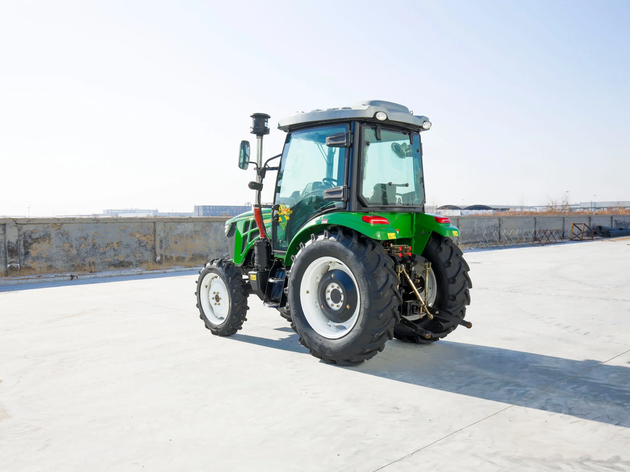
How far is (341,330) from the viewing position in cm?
567

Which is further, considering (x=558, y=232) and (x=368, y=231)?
(x=558, y=232)

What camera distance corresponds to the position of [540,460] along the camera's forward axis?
341 cm

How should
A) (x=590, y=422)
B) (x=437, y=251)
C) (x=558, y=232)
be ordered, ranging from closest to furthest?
1. (x=590, y=422)
2. (x=437, y=251)
3. (x=558, y=232)

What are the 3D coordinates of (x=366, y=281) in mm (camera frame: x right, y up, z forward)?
(491, -435, 5187)

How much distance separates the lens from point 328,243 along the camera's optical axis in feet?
18.0

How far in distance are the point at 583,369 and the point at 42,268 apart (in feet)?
42.5

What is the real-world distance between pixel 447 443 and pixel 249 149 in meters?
4.04

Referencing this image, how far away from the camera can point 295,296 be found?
5817 mm

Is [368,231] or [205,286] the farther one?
[205,286]

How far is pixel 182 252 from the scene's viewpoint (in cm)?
1681

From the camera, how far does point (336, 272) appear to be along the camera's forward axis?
221 inches

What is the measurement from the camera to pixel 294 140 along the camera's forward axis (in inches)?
254

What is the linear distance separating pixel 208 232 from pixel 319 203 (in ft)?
38.8

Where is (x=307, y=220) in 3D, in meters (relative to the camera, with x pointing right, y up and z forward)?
(-0.09, 0.18, 6.24)

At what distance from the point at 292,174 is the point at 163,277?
8.49 metres

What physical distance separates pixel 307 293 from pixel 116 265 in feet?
36.0

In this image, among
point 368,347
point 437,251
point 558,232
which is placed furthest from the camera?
point 558,232

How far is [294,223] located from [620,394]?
367cm

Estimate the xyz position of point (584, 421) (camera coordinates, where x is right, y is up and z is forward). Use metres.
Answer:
(2.02, -1.39, 4.05)

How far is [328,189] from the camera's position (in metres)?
5.93

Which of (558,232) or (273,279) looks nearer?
(273,279)

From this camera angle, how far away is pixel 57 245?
14.4 metres
